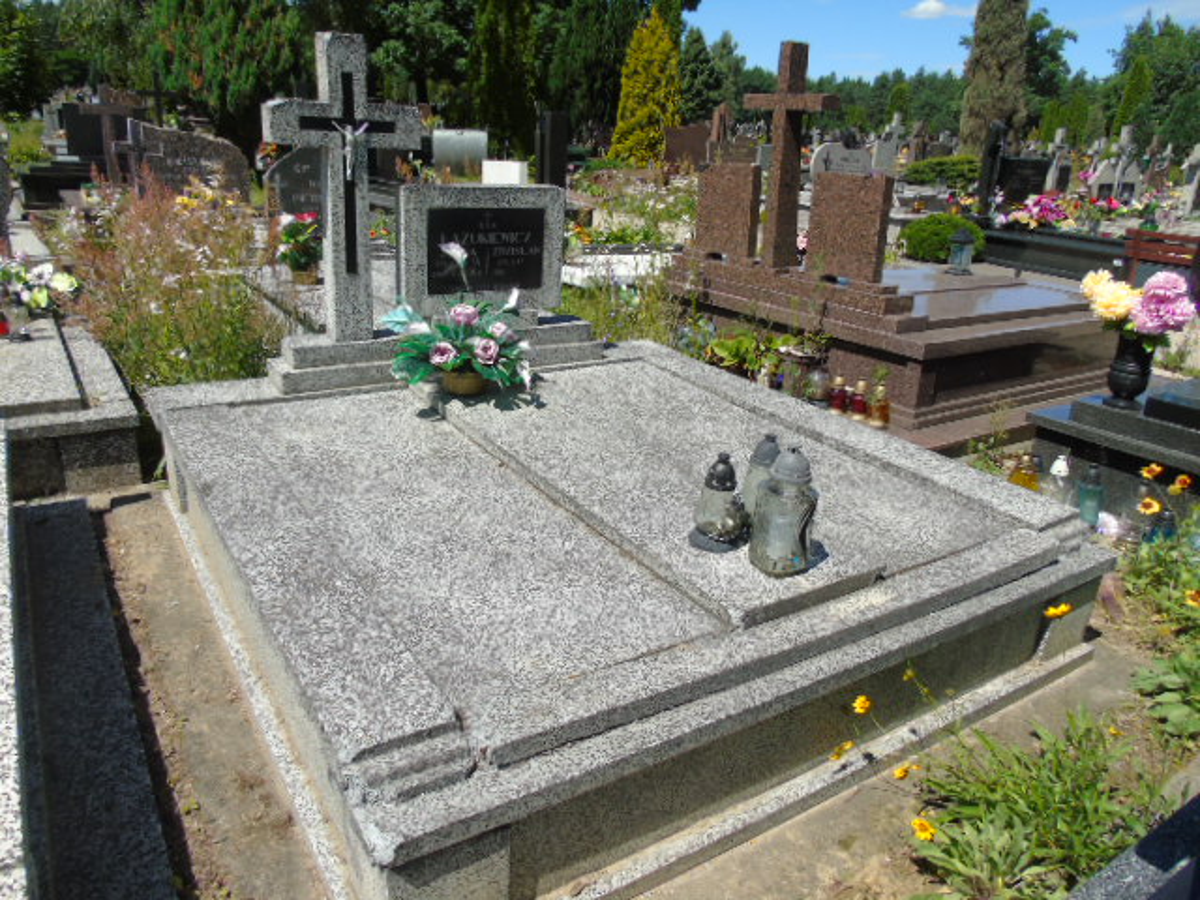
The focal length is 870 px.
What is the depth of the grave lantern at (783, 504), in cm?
204.3
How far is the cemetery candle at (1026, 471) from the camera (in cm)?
345.0
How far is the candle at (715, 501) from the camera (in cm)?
218.5
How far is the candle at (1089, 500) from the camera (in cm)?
331.3
